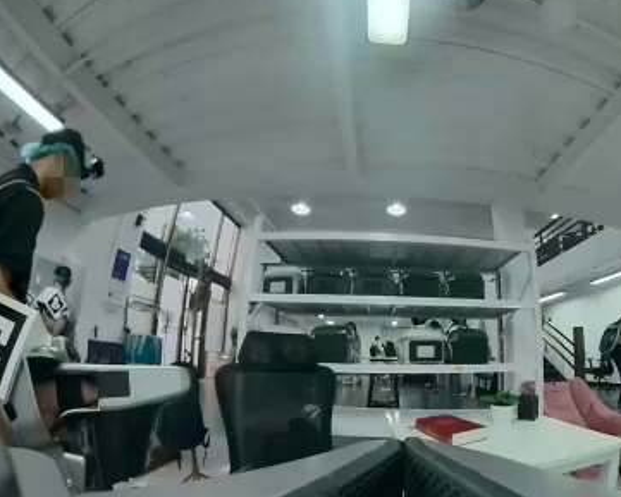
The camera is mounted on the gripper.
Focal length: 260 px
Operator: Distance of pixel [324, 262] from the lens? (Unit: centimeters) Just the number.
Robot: 233.9
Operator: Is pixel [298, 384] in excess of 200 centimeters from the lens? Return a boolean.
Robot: False
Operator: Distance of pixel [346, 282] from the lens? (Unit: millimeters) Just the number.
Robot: 1802
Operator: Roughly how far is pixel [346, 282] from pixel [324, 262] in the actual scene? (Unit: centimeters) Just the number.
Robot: 56.3
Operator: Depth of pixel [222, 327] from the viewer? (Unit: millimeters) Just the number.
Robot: 7024
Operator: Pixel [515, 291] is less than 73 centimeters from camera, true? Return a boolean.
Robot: False
